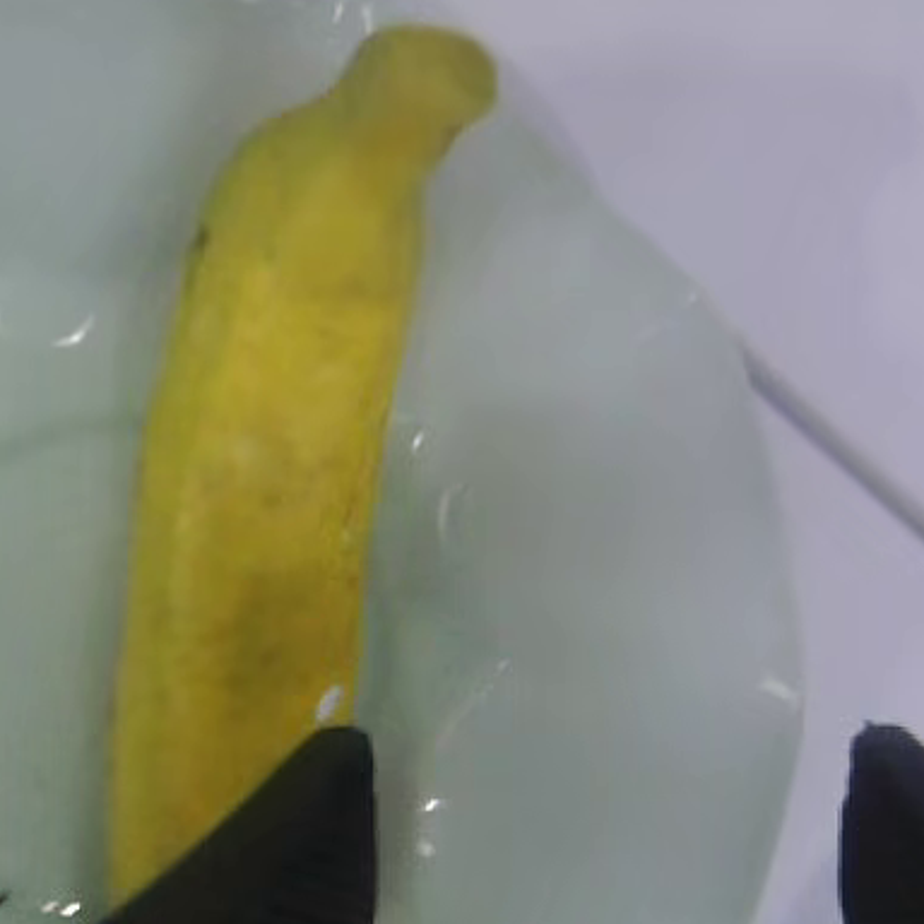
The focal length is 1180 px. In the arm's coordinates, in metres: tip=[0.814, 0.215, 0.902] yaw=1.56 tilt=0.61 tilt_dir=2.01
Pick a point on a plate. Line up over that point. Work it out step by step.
Plate: at (581, 708)
Going straight down, the gripper lands at: (317, 637)
Gap right in the picture: about 0.056 m
Gap up in the picture: about -0.022 m
Picture right, in the arm's axes = (cos(yaw), sin(yaw)) = (cos(1.56), sin(1.56)) = (0.011, 1.000)
Picture up, in the arm's axes = (-sin(yaw), cos(yaw)) = (-1.000, 0.011)
Move = gap right * picture right + gap up * picture up = 0.056 * (0.011, 1.000) + (-0.022) * (-1.000, 0.011) = (0.023, 0.056) m
Target = tip + move = (0.814, 0.215) + (0.023, 0.056) = (0.837, 0.271) m
Distance to move = sqrt(0.023^2 + 0.056^2) = 0.061 m
Lined up before moving (within 0.02 m)? 0.061 >= 0.02, so no
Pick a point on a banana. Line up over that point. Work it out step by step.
Banana: at (261, 455)
Going straight down, the gripper lands at: (317, 637)
Gap right in the picture: about -0.009 m
Gap up in the picture: about 0.031 m
Picture right, in the arm's axes = (cos(yaw), sin(yaw)) = (cos(1.56), sin(1.56)) = (0.011, 1.000)
Picture up, in the arm's axes = (-sin(yaw), cos(yaw)) = (-1.000, 0.011)
Move = gap right * picture right + gap up * picture up = -0.009 * (0.011, 1.000) + 0.031 * (-1.000, 0.011) = (-0.031, -0.009) m
Target = tip + move = (0.814, 0.215) + (-0.031, -0.009) = (0.783, 0.206) m
Distance to move = sqrt((-0.031)^2 + (-0.009)^2) = 0.032 m
Lined up before moving (within 0.02 m)? 0.032 >= 0.02, so no
